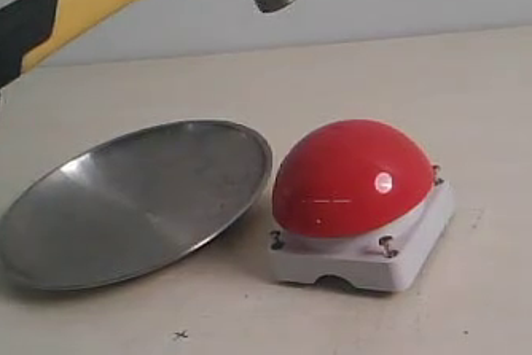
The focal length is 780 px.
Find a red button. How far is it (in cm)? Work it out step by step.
Location: (352, 177)
Edges: (277, 178), (434, 178)
Span in pixels = 434 − 277 = 157 px
True span ≈ 8.8 cm
Distance from the camera = focal length × true span ÷ span in pixels = 780 × 8.8 ÷ 157 = 43.7 cm
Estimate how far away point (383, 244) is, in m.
0.413
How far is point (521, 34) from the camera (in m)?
0.664
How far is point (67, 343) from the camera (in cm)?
46.7
